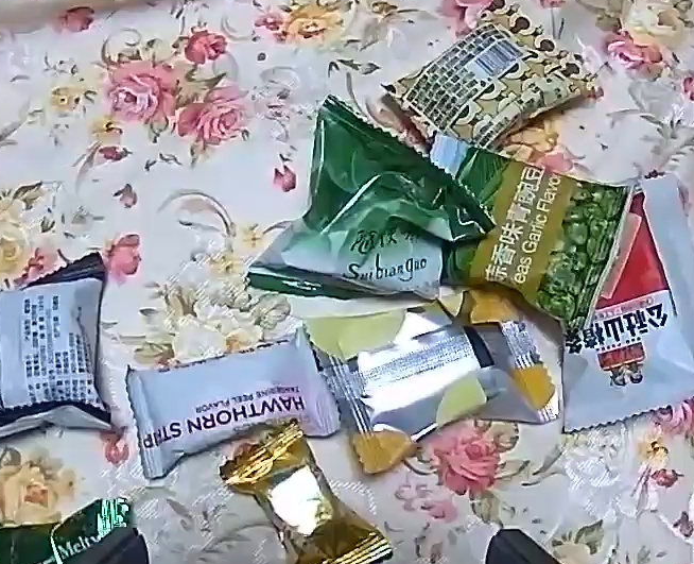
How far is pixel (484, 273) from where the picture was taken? about 25.2 centimeters
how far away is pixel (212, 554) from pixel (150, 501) about 2.6 centimeters
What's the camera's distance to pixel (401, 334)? about 24.5 centimeters
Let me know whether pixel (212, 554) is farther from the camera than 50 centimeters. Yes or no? no
